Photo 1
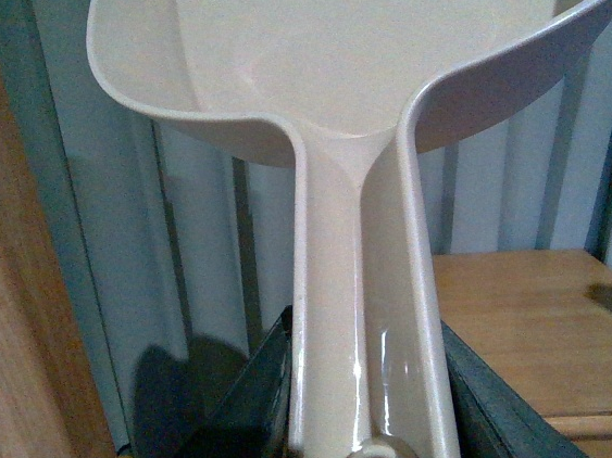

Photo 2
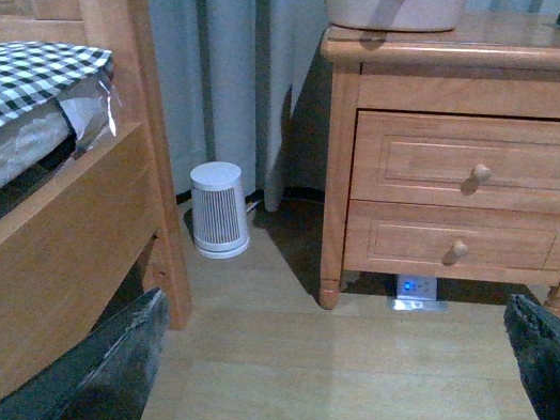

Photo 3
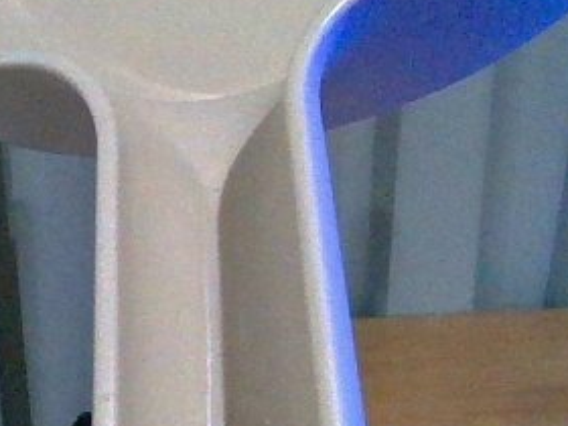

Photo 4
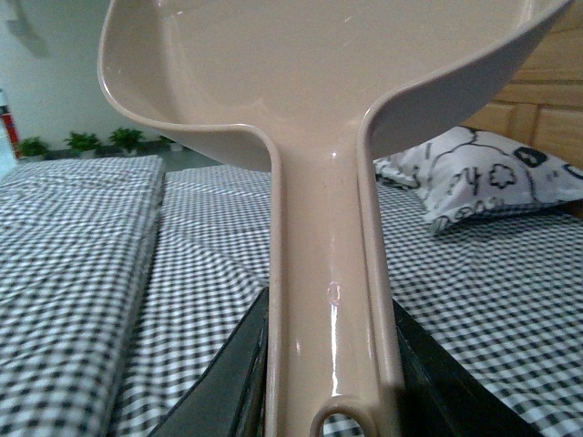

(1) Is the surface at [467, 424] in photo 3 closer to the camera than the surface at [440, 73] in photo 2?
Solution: Nope.
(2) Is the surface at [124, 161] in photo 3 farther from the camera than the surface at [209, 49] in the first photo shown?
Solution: Nope.
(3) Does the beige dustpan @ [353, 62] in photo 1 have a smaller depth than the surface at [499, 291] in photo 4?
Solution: Yep.
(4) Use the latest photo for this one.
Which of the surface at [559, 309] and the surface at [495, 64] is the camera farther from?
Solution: The surface at [559, 309].
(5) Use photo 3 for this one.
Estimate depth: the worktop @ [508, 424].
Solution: Roughly 67.3 centimeters.
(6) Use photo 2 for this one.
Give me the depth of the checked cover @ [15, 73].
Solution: Roughly 42.1 centimeters.
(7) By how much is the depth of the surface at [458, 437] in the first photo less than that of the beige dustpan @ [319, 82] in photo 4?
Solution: 10.9 centimeters.
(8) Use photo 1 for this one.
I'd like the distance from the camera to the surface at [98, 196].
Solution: Roughly 73.6 centimeters.
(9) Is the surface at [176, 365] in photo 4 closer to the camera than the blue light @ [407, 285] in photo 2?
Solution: Yep.
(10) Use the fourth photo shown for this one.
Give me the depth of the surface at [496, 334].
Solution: Roughly 54.1 centimeters.
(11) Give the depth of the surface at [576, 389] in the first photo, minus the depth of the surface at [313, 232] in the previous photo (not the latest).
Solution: 39.4 centimeters.
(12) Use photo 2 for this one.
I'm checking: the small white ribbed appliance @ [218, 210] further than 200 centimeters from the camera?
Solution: Nope.
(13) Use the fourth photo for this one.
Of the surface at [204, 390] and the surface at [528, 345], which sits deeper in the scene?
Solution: The surface at [528, 345].
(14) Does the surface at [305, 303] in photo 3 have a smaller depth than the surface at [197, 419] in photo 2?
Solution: Yep.
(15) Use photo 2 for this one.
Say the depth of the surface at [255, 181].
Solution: Roughly 112.7 centimeters.
